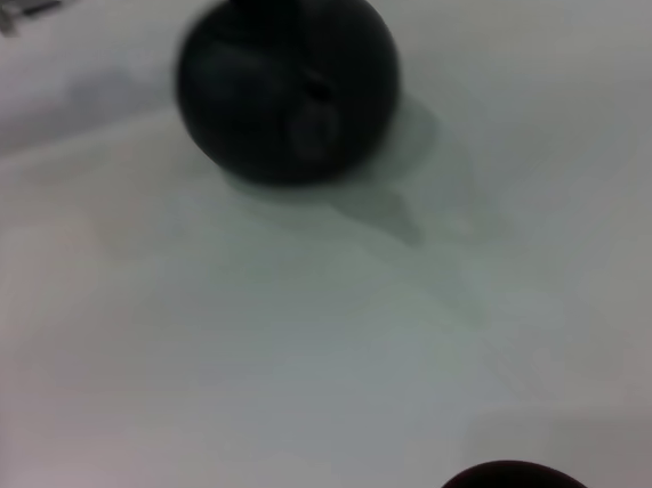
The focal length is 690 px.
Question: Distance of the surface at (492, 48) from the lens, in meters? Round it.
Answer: I'd say 0.49 meters.

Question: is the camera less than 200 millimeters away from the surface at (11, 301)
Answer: no

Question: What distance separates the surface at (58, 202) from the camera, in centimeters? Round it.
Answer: It's 44 centimeters away.

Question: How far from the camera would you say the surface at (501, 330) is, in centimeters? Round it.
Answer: The surface at (501, 330) sits about 30 centimeters away.

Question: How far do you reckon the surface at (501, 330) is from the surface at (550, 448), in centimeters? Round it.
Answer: Estimated: 6 centimeters.

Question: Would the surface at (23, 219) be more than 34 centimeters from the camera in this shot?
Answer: yes

